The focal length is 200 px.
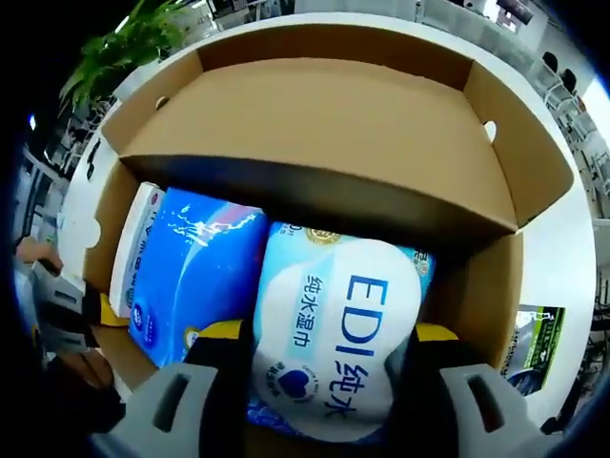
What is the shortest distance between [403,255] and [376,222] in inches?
0.79

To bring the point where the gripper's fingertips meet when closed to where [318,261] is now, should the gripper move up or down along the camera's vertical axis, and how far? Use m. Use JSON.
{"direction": "up", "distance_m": 0.042}

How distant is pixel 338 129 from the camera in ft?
0.259

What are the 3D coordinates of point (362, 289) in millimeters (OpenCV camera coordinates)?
(19, 25, 86)

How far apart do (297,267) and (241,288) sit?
37 millimetres

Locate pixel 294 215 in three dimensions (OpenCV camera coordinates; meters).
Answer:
(-0.013, -0.010, 0.109)

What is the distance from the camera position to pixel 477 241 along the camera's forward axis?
0.245ft

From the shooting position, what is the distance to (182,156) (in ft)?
0.278

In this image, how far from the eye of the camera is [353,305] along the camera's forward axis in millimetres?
84

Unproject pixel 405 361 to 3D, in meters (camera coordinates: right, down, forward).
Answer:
(0.039, 0.058, 0.072)

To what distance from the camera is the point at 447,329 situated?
0.267 ft

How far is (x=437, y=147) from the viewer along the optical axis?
0.242 ft

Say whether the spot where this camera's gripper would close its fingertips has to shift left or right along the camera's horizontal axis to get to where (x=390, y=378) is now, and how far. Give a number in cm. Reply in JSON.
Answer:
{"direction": "right", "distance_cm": 2.1}

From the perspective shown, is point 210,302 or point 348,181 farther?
point 210,302

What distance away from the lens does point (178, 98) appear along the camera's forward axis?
12.5 cm

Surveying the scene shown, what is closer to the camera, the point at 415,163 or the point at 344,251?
the point at 415,163

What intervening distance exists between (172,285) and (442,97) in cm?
22.1

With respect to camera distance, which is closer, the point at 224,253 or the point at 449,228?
the point at 449,228

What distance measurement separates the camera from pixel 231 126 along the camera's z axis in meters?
0.087

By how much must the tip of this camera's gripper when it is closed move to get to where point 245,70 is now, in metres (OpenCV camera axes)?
(-0.080, -0.206, 0.003)

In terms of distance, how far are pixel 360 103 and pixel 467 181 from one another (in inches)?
2.62

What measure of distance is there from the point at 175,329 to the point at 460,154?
0.594 ft

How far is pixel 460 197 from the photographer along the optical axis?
0.203 ft

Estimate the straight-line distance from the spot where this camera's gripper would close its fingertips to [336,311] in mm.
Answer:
49

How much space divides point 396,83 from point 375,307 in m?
0.143
